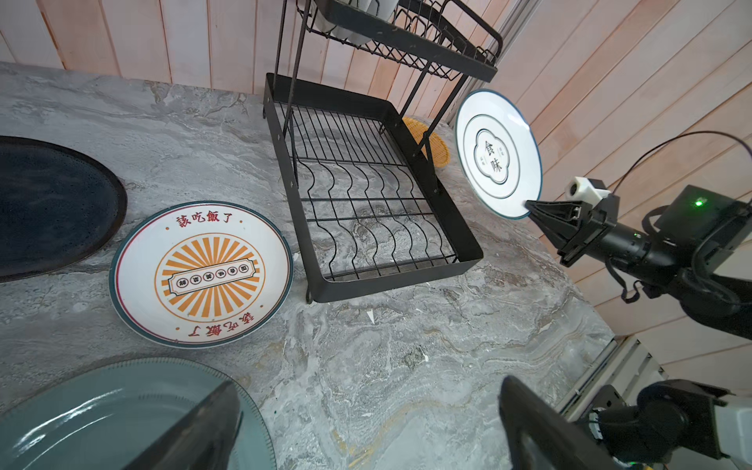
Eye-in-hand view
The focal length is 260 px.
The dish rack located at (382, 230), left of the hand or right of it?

right

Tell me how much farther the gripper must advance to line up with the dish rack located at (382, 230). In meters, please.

0.367 m

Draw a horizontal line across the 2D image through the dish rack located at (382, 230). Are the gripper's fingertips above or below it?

below

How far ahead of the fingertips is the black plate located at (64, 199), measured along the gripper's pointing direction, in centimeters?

22.1 cm

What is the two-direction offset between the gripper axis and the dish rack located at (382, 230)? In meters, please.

right 0.030 m, down 0.106 m

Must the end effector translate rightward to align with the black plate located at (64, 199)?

no

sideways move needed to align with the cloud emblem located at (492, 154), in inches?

right 8.1 in

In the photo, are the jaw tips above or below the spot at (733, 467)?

above

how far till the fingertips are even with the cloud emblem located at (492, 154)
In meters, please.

0.376 m

